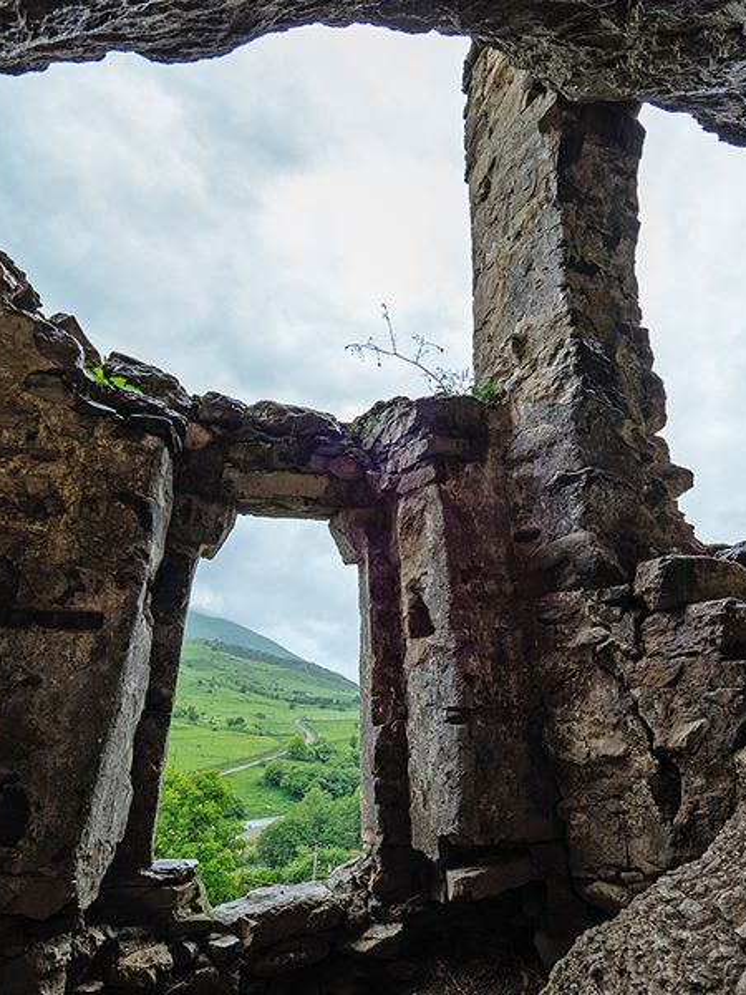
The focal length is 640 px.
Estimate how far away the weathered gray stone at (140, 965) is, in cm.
228.1
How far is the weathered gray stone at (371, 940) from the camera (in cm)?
269.3
